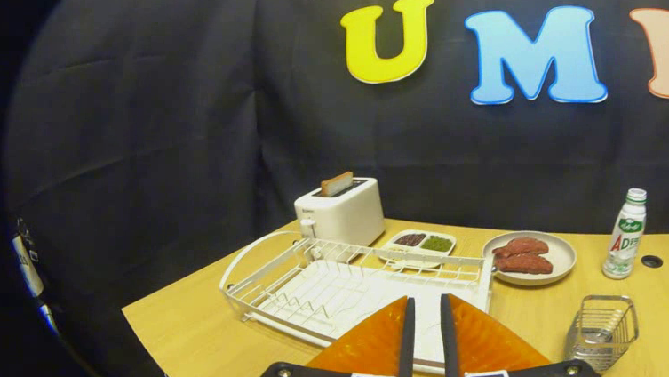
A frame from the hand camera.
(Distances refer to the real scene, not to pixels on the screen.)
[request] What is the distance between the spot at pixel x=596, y=22 and the spot at pixel x=612, y=82, measured point to point? Roughly is fine. Spell it out.
[reply] nineteen centimetres
[request] What is the distance between the spot at pixel x=409, y=94 and the spot at pixel x=204, y=109, measured point to point? Roughly is fine. Spell it out.
[reply] seventy centimetres
[request] What is the distance between the spot at pixel x=638, y=361 and the spot at pixel x=493, y=314, measured point to point? Roughly is fine. Spell it out.
[reply] twenty-six centimetres
[request] Camera-to-spot at pixel x=204, y=109 range? Roughly is fine. Spell it out.
[reply] ninety-three centimetres
[request] what is distance of the spot at pixel x=493, y=314 to the camera
Roughly is fine. Spell it out.
[reply] thirty-seven centimetres
